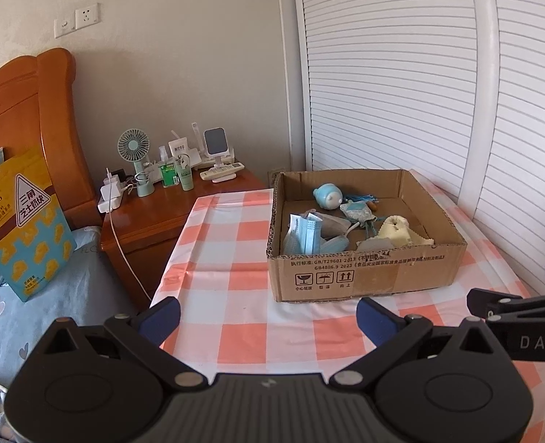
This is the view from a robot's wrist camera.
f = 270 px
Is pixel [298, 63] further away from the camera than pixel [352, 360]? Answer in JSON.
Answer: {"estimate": true}
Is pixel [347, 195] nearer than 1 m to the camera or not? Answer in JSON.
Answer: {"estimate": true}
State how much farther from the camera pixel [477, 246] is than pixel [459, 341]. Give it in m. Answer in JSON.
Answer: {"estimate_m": 0.308}
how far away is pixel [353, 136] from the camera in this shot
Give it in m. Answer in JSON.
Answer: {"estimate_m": 0.848}
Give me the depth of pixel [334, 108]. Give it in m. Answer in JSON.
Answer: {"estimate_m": 0.891}
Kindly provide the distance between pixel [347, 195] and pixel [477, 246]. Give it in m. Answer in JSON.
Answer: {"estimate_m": 0.271}
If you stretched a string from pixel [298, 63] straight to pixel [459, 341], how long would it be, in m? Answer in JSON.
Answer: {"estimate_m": 1.115}
